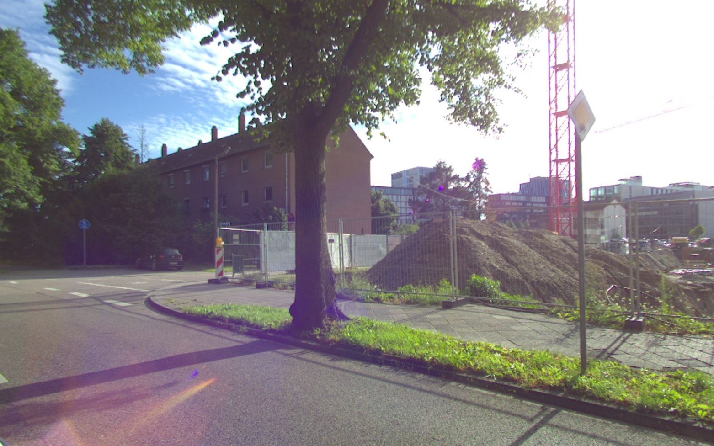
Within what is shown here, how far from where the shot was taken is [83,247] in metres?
31.7

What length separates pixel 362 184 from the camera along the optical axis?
135 feet

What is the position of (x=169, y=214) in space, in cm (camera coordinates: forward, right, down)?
(3510, -1416, -65)

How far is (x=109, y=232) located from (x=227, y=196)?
38.2ft

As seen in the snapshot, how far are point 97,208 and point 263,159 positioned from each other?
12527 millimetres

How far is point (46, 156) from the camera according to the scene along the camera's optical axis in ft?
119

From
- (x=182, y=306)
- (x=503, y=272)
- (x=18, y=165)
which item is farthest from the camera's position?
(x=18, y=165)

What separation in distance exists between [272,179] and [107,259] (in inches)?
510

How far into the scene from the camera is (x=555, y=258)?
1699 centimetres

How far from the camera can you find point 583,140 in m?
4.90

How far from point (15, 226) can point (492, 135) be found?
62760 mm

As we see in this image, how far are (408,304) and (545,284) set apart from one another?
725 cm

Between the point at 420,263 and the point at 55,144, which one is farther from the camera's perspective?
the point at 55,144

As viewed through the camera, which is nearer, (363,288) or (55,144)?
(363,288)

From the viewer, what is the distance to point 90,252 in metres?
32.2

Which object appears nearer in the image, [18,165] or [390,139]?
[390,139]

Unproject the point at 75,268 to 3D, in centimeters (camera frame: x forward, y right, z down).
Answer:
(2859, -1732, 273)

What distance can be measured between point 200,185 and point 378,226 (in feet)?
121

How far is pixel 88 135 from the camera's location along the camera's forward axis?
136 ft

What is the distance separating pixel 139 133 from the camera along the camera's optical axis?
34054 millimetres

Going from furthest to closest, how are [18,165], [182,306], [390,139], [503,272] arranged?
[18,165] → [503,272] → [182,306] → [390,139]

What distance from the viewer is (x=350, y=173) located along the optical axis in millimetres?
40083

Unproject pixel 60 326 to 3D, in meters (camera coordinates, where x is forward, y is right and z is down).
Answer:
(8.43, -5.38, 1.82)
